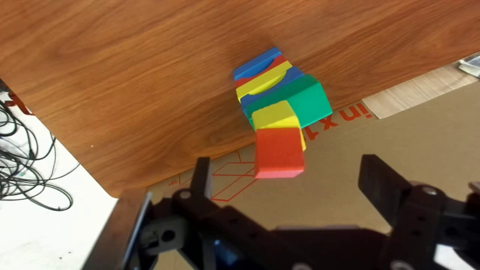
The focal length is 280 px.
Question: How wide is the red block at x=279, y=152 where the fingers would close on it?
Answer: 3.1 centimeters

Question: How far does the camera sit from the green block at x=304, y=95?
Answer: That's 20.9 centimeters.

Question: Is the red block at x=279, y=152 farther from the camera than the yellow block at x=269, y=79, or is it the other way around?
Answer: The yellow block is the more distant one.

